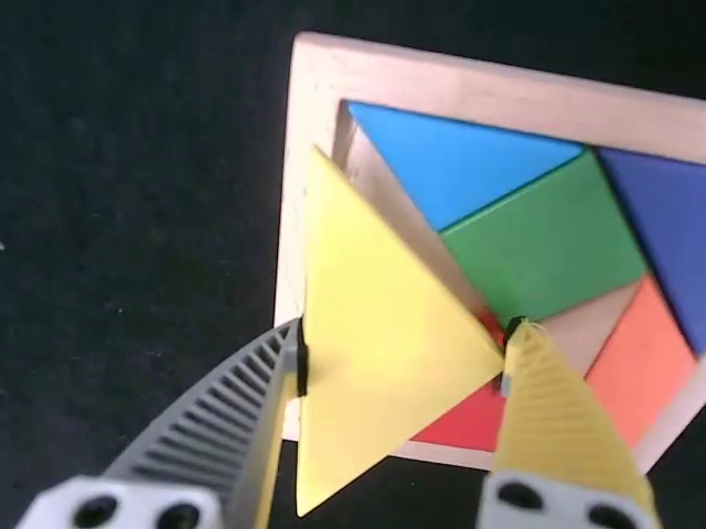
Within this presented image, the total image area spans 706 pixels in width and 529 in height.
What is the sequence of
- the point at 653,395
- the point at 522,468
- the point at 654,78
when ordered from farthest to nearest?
1. the point at 653,395
2. the point at 654,78
3. the point at 522,468

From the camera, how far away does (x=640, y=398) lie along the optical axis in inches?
5.64

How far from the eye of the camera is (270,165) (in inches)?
4.62

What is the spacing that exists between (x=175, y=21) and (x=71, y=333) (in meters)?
0.099

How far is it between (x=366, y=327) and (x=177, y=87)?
0.220ft

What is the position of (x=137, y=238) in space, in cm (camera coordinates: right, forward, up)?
(-5.3, 13.1, 0.5)

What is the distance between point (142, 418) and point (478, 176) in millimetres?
137

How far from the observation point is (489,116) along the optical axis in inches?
4.00

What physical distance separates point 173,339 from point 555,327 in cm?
10.8

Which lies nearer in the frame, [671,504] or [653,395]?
[653,395]

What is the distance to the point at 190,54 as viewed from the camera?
105mm

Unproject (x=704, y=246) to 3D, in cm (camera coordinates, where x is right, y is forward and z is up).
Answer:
(8.3, 11.4, 0.3)

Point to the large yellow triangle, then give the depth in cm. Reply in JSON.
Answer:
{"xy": [370, 343], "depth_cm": 11.4}

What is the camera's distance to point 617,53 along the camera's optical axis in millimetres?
100

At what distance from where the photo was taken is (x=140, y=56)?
0.347 ft

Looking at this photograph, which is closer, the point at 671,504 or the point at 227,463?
the point at 227,463

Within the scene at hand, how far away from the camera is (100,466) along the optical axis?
18.9 centimetres

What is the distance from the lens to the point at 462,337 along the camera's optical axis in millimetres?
114
